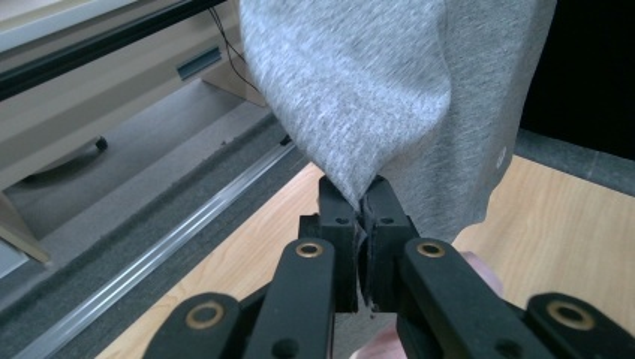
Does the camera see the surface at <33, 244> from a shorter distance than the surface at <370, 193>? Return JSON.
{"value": false}
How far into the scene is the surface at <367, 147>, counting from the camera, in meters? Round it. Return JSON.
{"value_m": 0.10}
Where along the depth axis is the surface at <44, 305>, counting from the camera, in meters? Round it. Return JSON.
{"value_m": 1.08}
